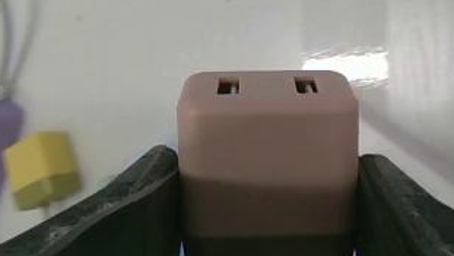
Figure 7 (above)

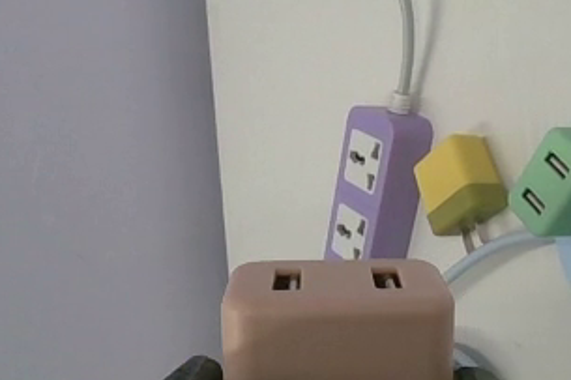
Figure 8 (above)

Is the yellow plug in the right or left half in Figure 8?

right

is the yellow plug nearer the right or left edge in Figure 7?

left

